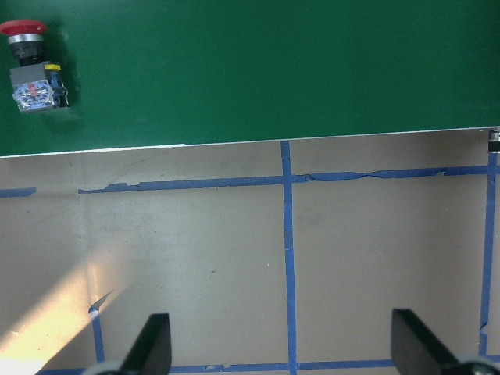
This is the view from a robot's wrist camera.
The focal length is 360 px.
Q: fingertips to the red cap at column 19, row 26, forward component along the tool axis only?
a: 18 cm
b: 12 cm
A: a
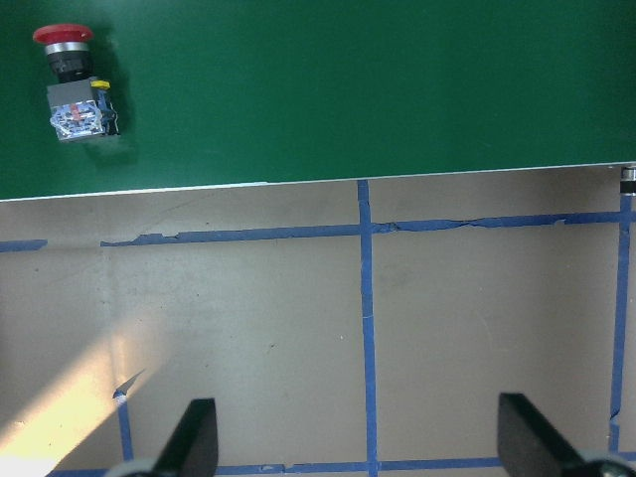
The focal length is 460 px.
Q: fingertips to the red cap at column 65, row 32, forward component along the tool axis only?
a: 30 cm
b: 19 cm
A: b
